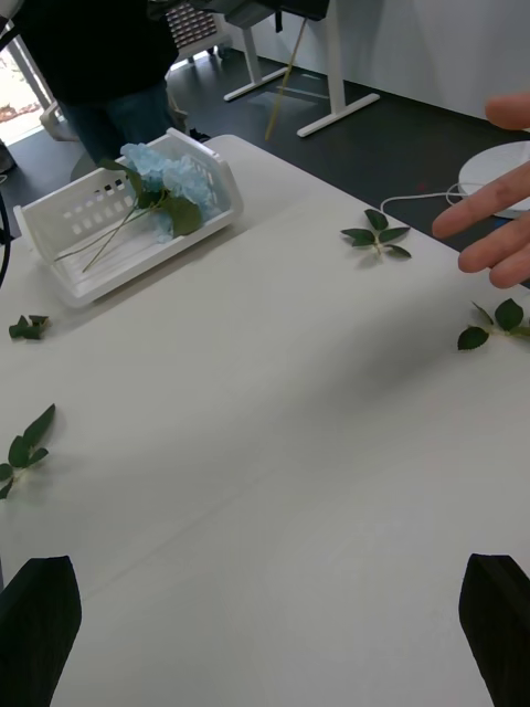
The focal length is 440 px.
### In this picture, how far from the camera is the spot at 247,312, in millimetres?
around 668 millimetres

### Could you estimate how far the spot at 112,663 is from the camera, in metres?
around 0.402 metres

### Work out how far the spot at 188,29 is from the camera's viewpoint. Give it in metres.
around 3.930 metres

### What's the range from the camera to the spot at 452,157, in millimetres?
around 2153 millimetres

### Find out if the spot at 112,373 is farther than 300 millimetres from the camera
yes

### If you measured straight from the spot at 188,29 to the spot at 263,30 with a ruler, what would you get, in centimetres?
around 88.4 centimetres

